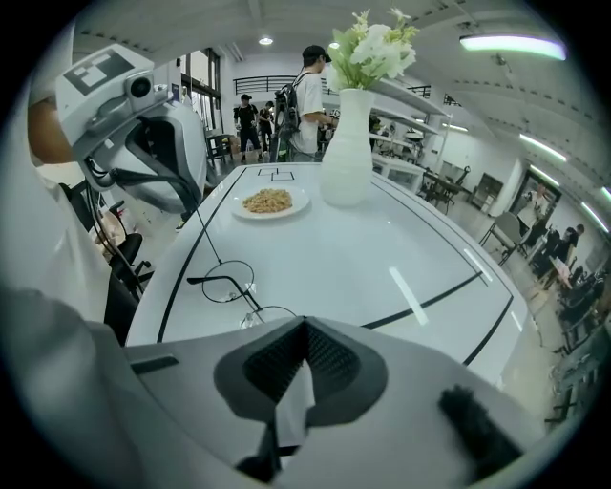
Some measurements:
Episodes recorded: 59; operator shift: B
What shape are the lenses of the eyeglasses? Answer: The lenses are round.
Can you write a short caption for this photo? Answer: A robot gripper faces a white table set with food, glasses and flowers.
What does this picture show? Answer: It shows a wrist camera's view of a glossy white table with a plate of food, a pair of glasses and a vase of flowers, with another robot arm at the left and people in the room behind.
Which is closer: the point at x=432, y=302, the point at x=410, y=180? Tell me briefly. Answer: That's the point at x=432, y=302.
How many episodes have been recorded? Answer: 59 episodes
Report the depth value at the white table located at x=382, y=249. Tell me briefly. Answer: I'd estimate 19.0cm.
Range to the point at x=272, y=329? Tell me briefly. Answer: 8.3cm.
